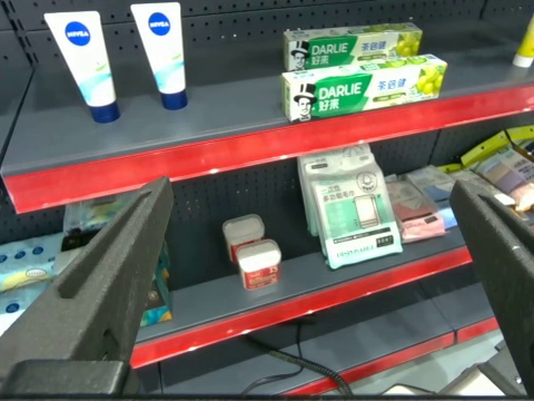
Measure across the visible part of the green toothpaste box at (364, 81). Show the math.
Real size ≈ 5.6 cm
Endpoints: (362, 65), (368, 109)
Size in pixels = √((368 − 362)² + (109 − 65)²) = 44 px
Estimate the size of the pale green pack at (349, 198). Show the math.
Real size ≈ 22.4 cm
Endpoints: (340, 163), (366, 260)
Size in pixels = √((366 − 340)² + (260 − 163)²) = 100 px
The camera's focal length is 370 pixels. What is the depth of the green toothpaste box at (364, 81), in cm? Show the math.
Depth = focal length × real size / size in pixels = 370 × 5.6 / 44 = 47.1 cm
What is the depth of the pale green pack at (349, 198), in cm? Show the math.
Depth = focal length × real size / size in pixels = 370 × 22.4 / 100 = 82.9 cm
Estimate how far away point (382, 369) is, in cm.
111.4
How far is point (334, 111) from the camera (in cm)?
47.4
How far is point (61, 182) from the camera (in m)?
0.42
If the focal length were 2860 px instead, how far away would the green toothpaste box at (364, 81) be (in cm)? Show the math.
Depth = focal length × real size / size in pixels = 2860 × 5.6 / 44 = 364.0 cm
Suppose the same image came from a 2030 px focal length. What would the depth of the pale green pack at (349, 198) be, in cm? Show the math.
Depth = focal length × real size / size in pixels = 2030 × 22.4 / 100 = 454.7 cm
